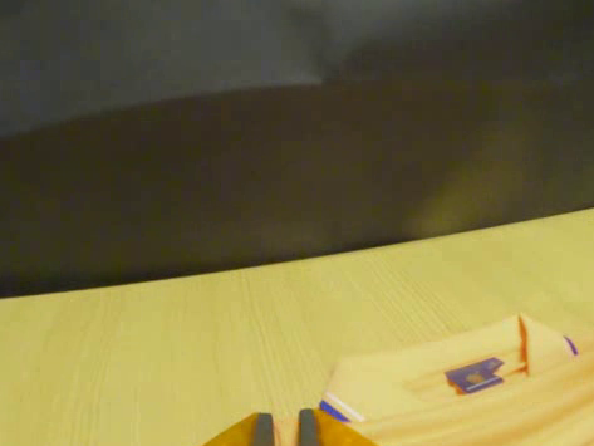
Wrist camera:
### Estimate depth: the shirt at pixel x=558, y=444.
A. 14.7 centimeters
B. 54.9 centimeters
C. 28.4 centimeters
A.

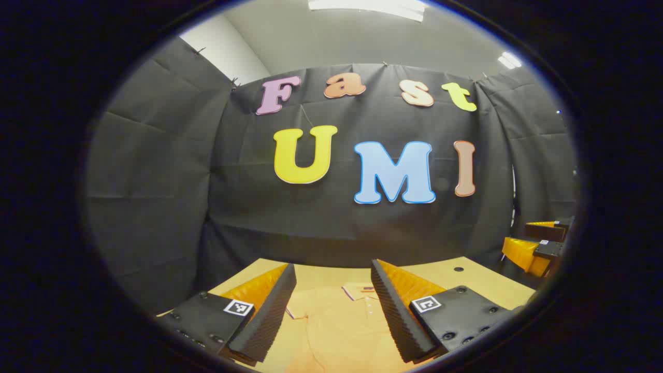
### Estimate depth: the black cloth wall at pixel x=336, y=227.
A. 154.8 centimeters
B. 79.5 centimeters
B.

